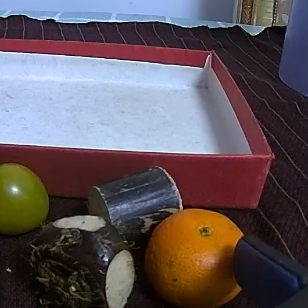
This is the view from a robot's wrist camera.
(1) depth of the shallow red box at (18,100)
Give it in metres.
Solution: About 0.332 m.
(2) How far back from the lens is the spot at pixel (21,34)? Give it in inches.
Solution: About 20.6 in.
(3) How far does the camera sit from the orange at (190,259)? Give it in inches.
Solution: About 6.2 in.
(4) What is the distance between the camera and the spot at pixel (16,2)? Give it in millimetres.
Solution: About 928 mm.
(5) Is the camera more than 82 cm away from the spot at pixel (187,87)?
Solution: No.
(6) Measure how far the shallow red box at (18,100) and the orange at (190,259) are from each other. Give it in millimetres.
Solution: About 228 mm.
